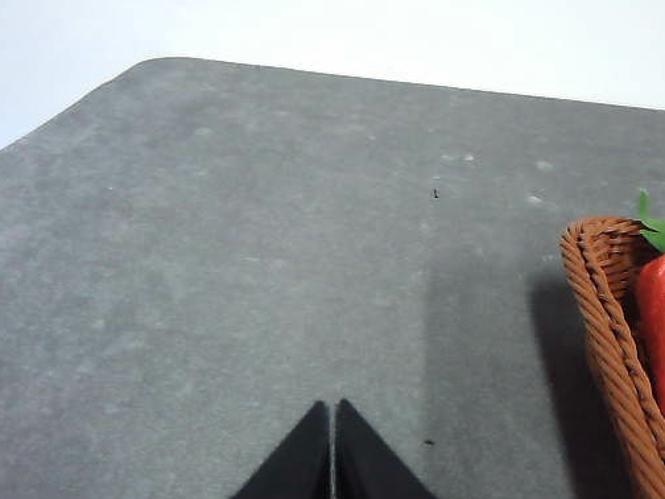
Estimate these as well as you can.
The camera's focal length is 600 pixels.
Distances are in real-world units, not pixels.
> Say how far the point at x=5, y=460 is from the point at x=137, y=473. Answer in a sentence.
The 3D distance between the point at x=5, y=460 and the point at x=137, y=473 comes to 5.5cm.
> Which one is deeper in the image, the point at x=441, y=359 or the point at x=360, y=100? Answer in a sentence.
Comparing the point at x=360, y=100 with the point at x=441, y=359, the object at greater depth is the point at x=360, y=100.
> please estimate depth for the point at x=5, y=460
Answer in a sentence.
Looking through the camera, the point at x=5, y=460 is about 24.9cm away.
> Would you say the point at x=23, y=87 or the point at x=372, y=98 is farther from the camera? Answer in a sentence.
Between the point at x=23, y=87 and the point at x=372, y=98, the one lying at greater depth is the point at x=23, y=87.
